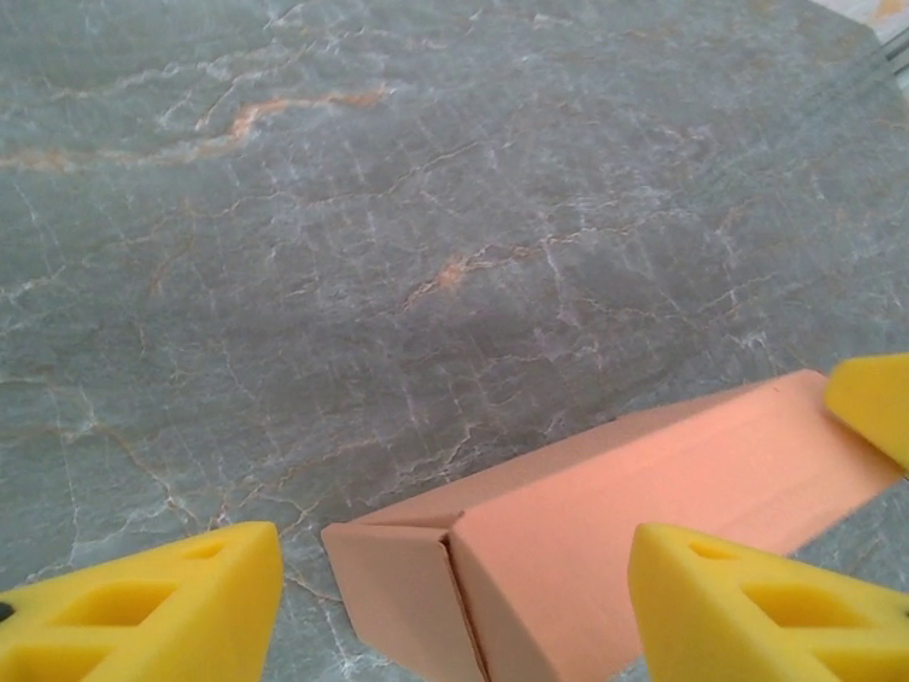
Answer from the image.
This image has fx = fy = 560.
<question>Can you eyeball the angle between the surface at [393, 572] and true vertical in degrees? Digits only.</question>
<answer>0</answer>
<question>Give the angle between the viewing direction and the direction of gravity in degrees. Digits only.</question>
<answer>32</answer>
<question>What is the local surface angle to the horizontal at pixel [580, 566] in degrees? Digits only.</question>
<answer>27</answer>
